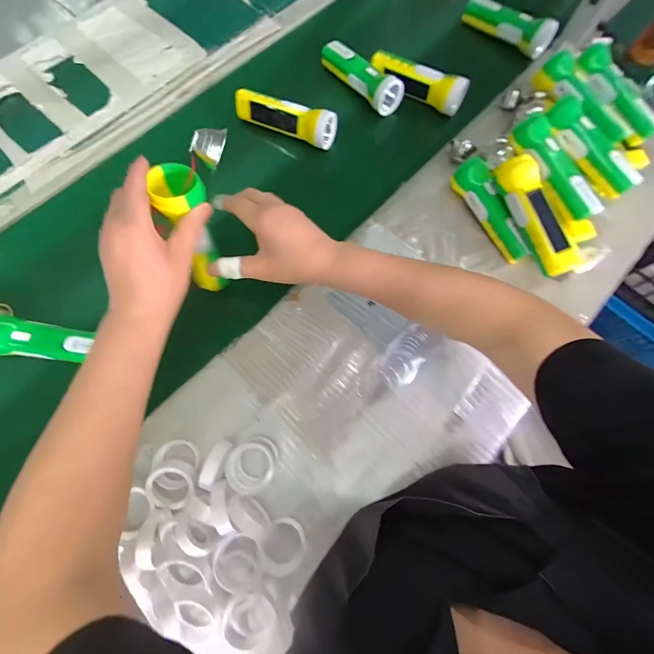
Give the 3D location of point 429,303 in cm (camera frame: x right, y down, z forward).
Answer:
(10.5, -2.4, 31.3)

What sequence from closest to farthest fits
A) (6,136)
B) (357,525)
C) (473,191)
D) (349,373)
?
(357,525)
(349,373)
(473,191)
(6,136)

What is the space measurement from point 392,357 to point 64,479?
13.34 inches

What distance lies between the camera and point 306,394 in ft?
1.294

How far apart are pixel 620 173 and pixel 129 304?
635 millimetres

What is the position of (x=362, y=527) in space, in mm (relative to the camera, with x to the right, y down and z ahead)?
(30, 174, 266)

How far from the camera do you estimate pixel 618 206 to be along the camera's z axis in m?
0.454

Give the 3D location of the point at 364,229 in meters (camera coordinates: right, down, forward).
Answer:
(0.057, -0.151, 0.474)

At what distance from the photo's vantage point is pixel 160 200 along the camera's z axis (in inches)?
11.22

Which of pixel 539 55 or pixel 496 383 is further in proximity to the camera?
pixel 539 55

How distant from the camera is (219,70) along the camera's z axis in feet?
1.825

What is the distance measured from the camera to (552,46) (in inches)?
22.97

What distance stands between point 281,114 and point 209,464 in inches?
20.93

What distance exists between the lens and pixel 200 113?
533 millimetres

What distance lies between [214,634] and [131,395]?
278 mm

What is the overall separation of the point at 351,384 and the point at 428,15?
1.037 metres

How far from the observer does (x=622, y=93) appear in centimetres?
45.4

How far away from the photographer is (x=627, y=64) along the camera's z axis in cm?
58.2

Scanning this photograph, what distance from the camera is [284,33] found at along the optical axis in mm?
581

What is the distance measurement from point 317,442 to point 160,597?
0.717 feet

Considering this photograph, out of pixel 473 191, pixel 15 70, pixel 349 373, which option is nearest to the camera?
pixel 349 373

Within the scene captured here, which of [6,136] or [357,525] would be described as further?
[6,136]

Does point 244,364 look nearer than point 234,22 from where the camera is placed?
Yes
